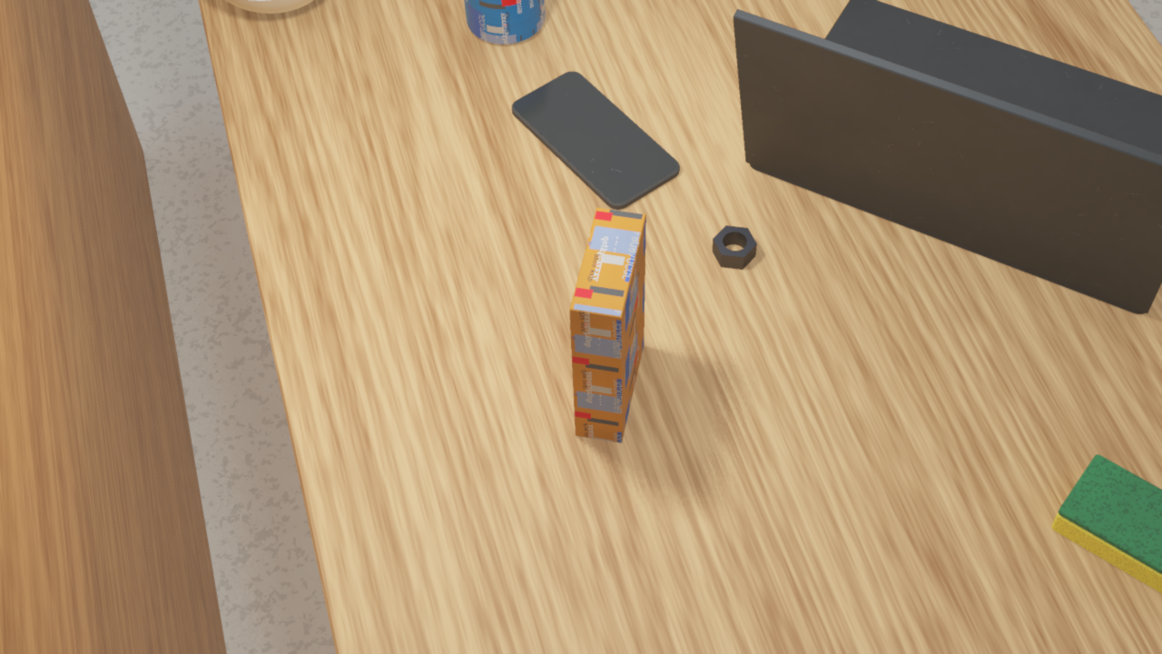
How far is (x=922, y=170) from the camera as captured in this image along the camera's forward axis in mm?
1231

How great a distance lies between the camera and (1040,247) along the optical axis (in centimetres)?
124.8

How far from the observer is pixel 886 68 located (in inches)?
44.50

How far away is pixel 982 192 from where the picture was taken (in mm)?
1216

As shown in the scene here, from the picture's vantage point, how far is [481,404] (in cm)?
123.1

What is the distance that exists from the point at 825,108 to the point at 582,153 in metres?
0.246

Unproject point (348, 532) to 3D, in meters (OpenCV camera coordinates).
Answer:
(-0.174, 0.153, 1.166)

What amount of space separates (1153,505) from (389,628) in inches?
21.97

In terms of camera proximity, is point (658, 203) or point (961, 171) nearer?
point (961, 171)

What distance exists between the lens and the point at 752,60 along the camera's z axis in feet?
3.967

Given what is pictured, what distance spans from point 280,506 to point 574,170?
0.746 m

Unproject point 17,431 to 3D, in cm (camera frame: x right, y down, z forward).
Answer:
(-36.1, 6.7, 100.2)

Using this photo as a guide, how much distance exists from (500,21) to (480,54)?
0.041 m

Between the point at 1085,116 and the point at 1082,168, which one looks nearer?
the point at 1082,168

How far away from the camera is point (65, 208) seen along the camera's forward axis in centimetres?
142.3

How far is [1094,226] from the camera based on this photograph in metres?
1.181

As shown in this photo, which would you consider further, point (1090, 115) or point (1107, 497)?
point (1090, 115)
